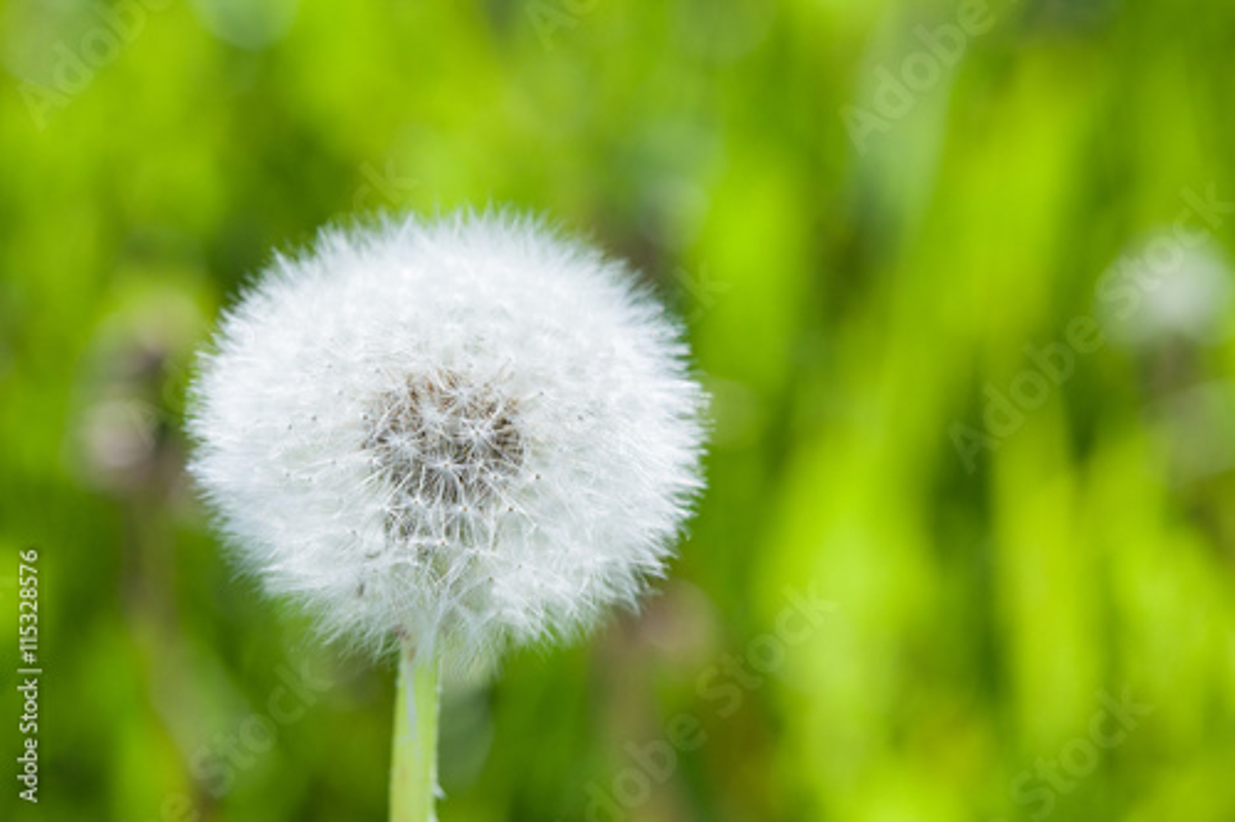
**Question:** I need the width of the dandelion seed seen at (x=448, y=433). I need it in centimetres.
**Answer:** Best guess: 4.5 centimetres.

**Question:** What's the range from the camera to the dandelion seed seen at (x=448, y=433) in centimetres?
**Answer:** Estimated at 19.5 centimetres.

